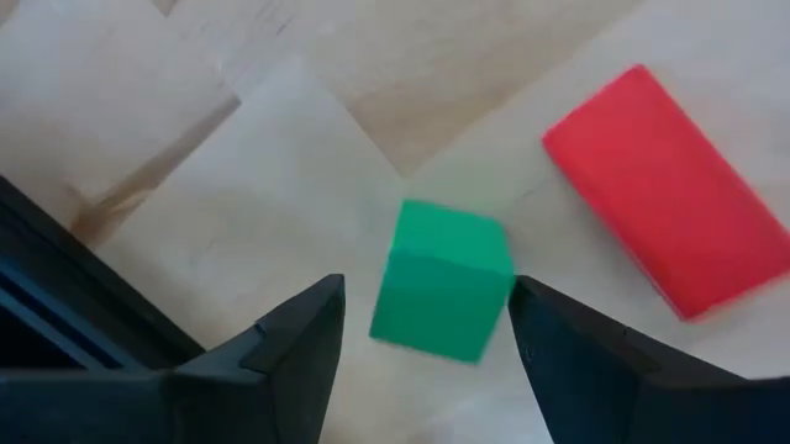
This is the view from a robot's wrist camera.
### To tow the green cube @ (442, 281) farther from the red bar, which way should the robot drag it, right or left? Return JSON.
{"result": "left"}

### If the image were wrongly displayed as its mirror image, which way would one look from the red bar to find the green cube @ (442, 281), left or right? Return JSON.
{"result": "right"}

